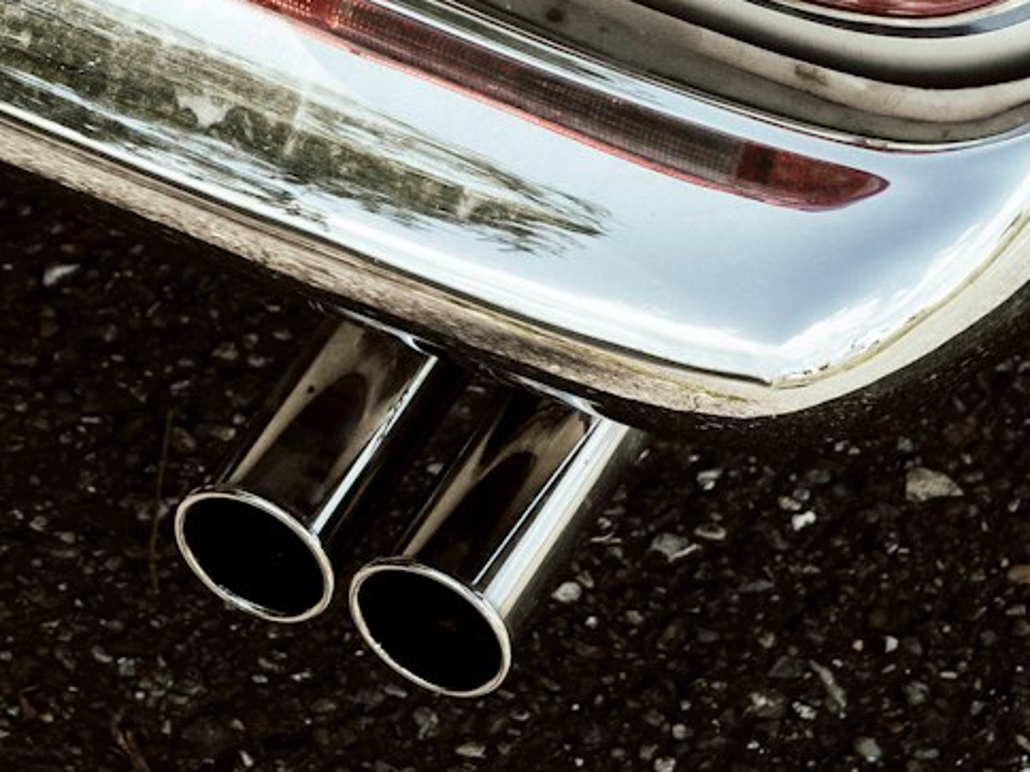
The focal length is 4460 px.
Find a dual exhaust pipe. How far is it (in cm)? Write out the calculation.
Pixel: (441, 539)
Edge pixels: (175, 513), (605, 500)
Size in the image = √((605 − 175)² + (513 − 500)²) = 430 px
Real size ≈ 13.4 cm
Distance = focal length × real size / size in the image = 4460 × 13.4 / 430 = 139.0 cm
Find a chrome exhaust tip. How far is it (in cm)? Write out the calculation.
Pixel: (490, 543)
Edge pixels: (394, 670), (588, 409)
Size in the image = √((588 − 394)² + (670 − 409)²) = 325 px
Real size ≈ 10.0 cm
Distance = focal length × real size / size in the image = 4460 × 10.0 / 325 = 137.2 cm
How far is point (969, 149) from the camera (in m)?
1.24
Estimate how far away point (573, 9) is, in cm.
125.4
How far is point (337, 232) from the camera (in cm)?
126.5
